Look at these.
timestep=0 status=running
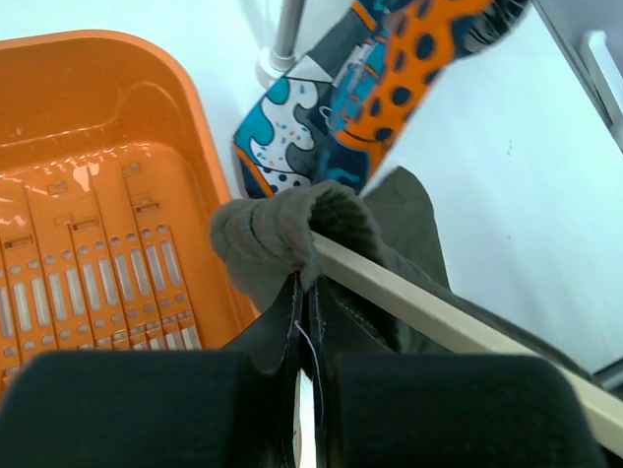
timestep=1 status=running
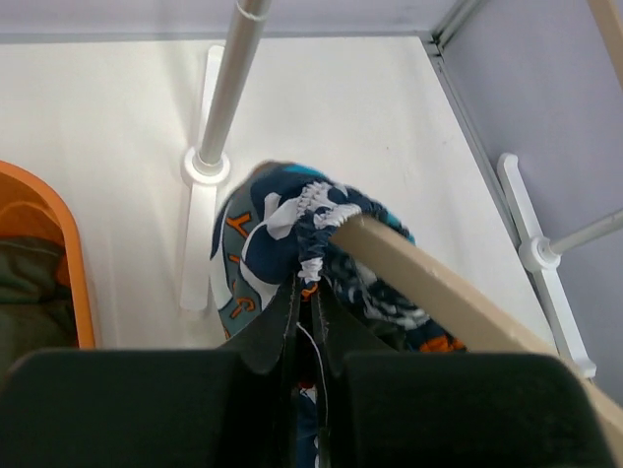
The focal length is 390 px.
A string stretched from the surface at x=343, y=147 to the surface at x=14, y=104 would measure 41.3 cm.
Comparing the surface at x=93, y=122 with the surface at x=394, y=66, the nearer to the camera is the surface at x=93, y=122.
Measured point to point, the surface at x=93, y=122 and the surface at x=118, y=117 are 2.9 cm apart.
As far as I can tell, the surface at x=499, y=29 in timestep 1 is 64.6 cm from the camera.
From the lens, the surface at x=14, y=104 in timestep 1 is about 44.4 cm away.
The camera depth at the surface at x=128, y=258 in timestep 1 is 42.6 cm.
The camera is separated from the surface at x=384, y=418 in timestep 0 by 3.0 cm.
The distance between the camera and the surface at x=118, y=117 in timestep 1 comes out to 47.6 cm.
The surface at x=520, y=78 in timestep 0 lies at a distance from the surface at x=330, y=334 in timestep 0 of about 62.4 cm.
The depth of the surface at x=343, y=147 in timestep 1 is 56.7 cm.
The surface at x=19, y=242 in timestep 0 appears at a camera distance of 38.3 cm.
